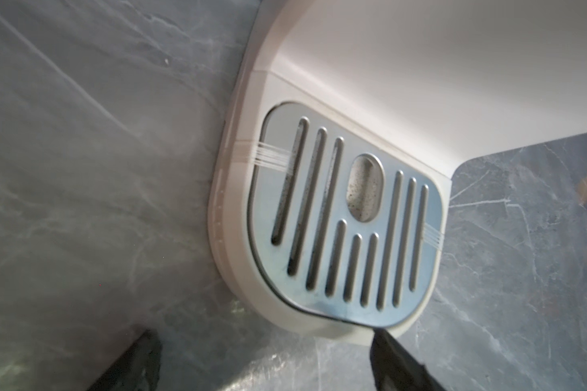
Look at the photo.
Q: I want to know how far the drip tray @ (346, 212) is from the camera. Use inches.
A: Somewhere near 4.6in.
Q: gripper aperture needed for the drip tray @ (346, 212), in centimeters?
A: Maybe 7.2cm.
